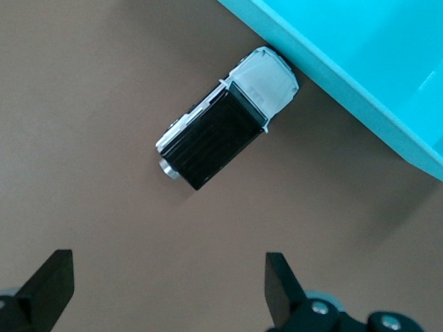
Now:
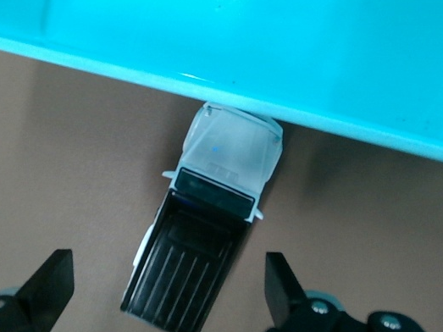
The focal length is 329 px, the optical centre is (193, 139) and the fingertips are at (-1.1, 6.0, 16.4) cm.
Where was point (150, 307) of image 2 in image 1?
[180, 159]
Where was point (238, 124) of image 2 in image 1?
[277, 70]
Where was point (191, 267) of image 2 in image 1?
[218, 142]
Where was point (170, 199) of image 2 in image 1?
[224, 95]
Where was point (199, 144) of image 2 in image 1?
[248, 72]
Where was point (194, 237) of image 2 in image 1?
[229, 125]
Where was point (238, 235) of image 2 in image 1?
[252, 134]
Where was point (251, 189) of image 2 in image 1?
[267, 113]
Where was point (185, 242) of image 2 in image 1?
[222, 126]
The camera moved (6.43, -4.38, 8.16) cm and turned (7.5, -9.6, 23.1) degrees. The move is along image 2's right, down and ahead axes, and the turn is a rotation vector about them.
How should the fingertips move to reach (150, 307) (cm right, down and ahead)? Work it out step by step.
Same point in image 1: (180, 159)
Lens distortion: small
Without the rotation = (180, 159) rotated by (-7.5, 9.6, -23.1) degrees = (252, 195)
Disparity in y = 195 − 307 = -112 px
Pixels from centre = 195 − 139 = 56 px
Depth = (focal length × move down − pixels from centre × move ahead) / disparity = (329 × (-4.38) − 56 × 8.16) / (-112) = (-1441.02 − 456.96) / (-112) = -1897.98 / (-112) = 16.9 cm
Right of the camera = (x − centre x) × depth / focal length = (150 − 193) × 16.9 / 329 = -2.2 cm
Down from the camera = (y − centre y) × depth / focal length = (307 − 139) × 16.9 / 329 = 8.6 cm
From the fingertips = (right, down, depth) − fingertips = (-2.2, 8.6, 16.9) − (-1.1, 6.0, 16.4) = (-1.1, 2.6, 0.5) cm
Between the fingers? no
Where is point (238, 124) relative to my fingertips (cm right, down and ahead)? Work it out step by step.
Same point in image 1: (277, 70)
Lens distortion: small
Without the rotation = (277, 70) rotated by (-7.5, 9.6, -23.1) degrees = (307, 72)
Disparity in x = 307 − 238 = 69 px
Pixels from centre = 307 − 193 = 114 px
Depth = (focal length × move right − pixels from centre × move ahead) / disparity = (329 × 6.43 − 114 × 8.16) / 69 = (2115.47 − 930.24) / 69 = 1185.23 / 69 = 17.2 cm
Right of the camera = (x − centre x) × depth / focal length = (238 − 193) × 17.2 / 329 = 2.4 cm
Down from the camera = (y − centre y) × depth / focal length = (124 − 139) × 17.2 / 329 = -0.8 cm
From the fingertips = (right, down, depth) − fingertips = (2.4, -0.8, 17.2) − (-1.1, 6.0, 16.4) = (3.5, -6.8, 0.8) cm
Between the fingers? no
